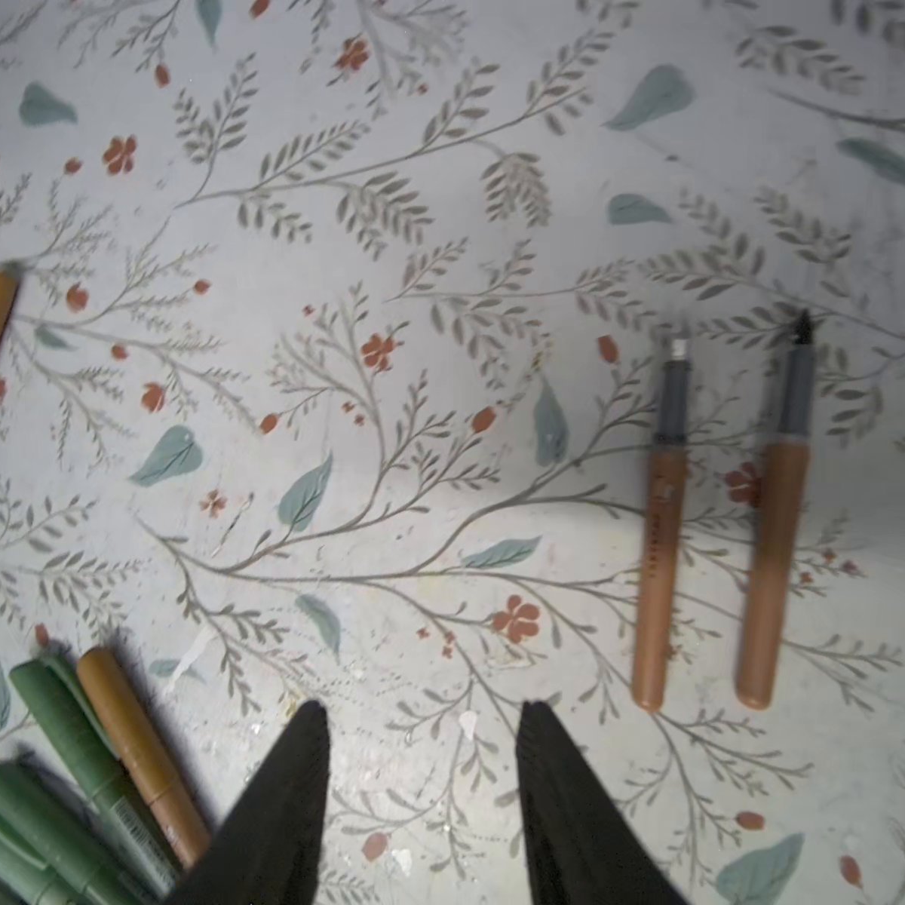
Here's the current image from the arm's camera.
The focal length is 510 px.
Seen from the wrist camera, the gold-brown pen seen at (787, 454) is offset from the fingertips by 11 centimeters right.
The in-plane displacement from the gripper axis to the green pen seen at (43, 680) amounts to 15 centimeters left and 8 centimeters down.
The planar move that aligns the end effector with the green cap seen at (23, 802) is 16 centimeters left and 12 centimeters down.
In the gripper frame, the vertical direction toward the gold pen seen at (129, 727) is down.
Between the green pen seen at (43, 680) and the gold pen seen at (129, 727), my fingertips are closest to the gold pen.
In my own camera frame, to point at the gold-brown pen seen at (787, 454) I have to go up.
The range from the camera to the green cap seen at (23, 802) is 20 centimeters.
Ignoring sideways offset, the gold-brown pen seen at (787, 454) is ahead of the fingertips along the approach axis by 8 centimeters.
